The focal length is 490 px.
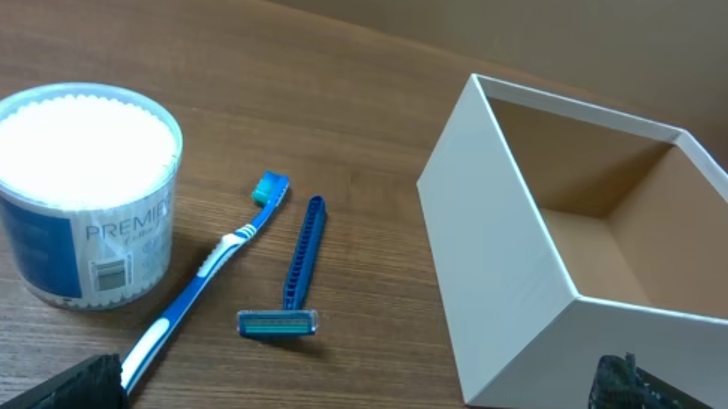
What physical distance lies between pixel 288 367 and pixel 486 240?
128 mm

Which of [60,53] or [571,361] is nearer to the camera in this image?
[571,361]

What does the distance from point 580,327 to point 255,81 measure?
13.14 inches

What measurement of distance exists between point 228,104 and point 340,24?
0.776ft

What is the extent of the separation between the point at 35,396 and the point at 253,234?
0.766 ft

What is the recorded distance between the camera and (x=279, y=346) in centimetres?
25.7

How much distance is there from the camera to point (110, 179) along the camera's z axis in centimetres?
20.4

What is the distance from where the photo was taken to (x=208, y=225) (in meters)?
0.301

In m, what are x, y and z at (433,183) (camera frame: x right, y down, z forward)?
(0.051, -0.015, 0.360)

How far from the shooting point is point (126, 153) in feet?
0.708

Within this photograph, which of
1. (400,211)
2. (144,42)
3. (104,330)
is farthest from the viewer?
(144,42)

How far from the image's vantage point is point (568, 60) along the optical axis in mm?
637

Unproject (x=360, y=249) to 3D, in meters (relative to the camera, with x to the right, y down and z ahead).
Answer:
(-0.003, 0.030, 0.326)

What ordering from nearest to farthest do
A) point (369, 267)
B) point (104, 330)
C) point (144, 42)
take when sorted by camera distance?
point (104, 330), point (369, 267), point (144, 42)

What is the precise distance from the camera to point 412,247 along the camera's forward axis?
342 millimetres

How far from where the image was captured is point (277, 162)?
36.4 cm

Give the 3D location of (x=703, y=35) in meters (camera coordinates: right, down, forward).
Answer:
(0.436, -0.217, 0.622)

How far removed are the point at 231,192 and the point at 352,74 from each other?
22.6 centimetres

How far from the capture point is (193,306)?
0.849 ft

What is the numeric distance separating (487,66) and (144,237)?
1.672 ft

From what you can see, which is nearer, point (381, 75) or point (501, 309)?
point (501, 309)

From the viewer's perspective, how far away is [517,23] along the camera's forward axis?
0.601 m

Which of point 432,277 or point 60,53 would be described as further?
point 60,53
